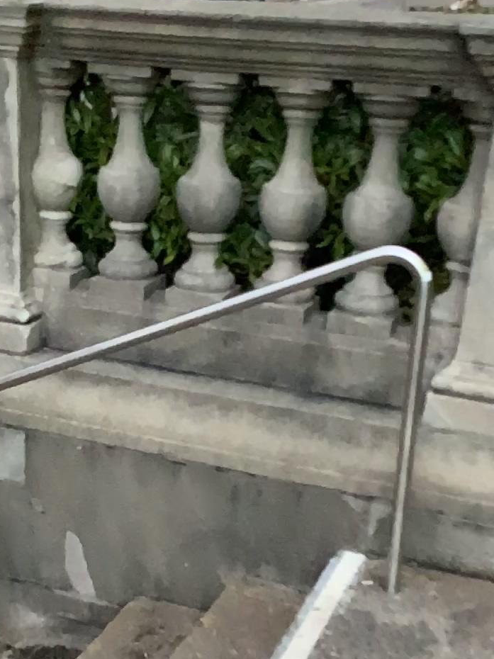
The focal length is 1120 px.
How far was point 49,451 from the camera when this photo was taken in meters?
3.50

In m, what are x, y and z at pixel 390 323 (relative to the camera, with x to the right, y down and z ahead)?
(0.42, -0.02, 3.32)

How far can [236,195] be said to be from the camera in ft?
11.3

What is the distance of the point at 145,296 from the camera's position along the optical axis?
3.52 metres

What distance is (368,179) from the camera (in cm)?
325

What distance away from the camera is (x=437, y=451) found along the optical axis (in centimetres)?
313

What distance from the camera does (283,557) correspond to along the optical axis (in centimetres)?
331

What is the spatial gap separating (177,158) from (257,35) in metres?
0.52

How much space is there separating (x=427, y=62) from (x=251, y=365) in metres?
1.00

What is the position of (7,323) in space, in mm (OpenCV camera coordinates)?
(-766, -21, 3568)

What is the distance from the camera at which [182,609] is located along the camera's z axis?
3374mm

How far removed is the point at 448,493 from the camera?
3.11m

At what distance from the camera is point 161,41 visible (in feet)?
10.7

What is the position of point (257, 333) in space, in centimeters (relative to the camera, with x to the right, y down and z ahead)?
(3, 1, 342)
